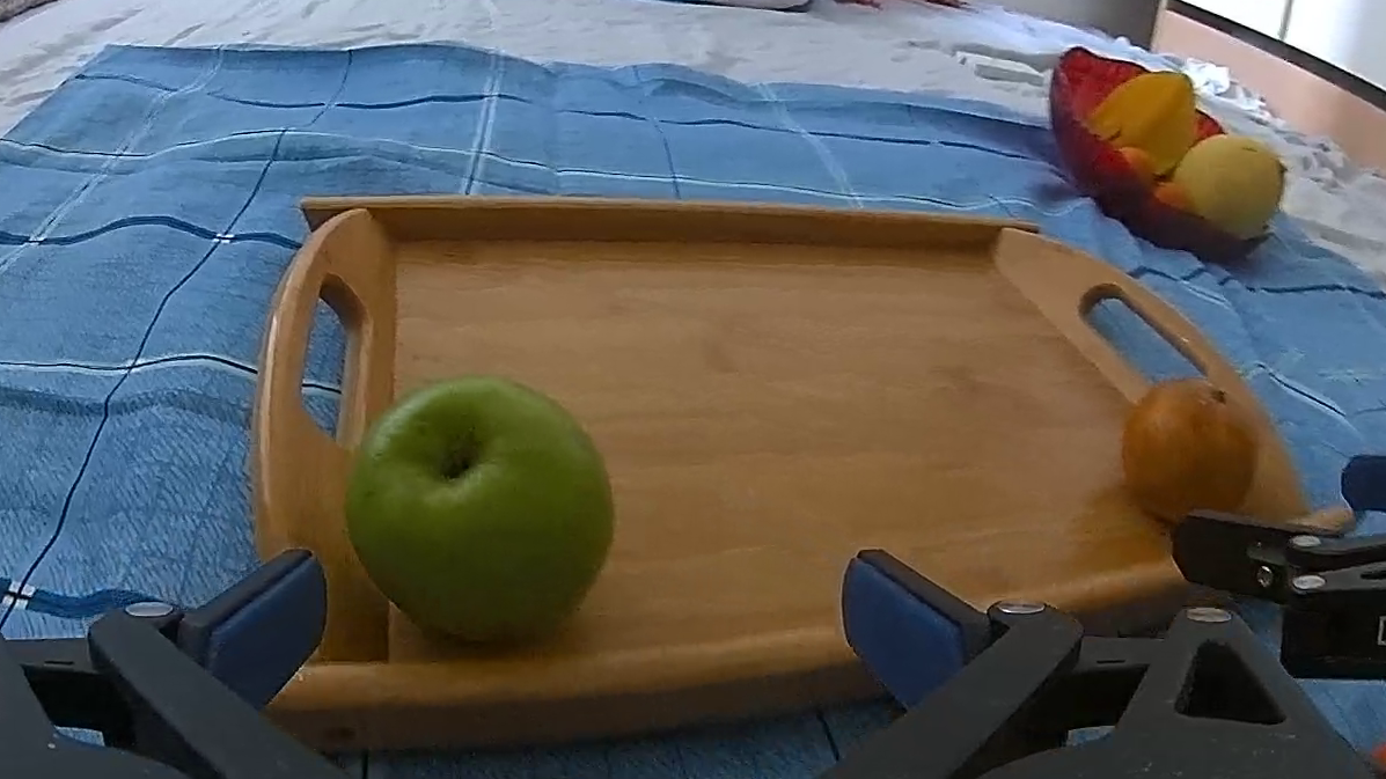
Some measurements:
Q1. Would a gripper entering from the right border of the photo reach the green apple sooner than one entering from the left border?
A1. no

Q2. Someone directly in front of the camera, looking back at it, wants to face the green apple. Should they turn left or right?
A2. right

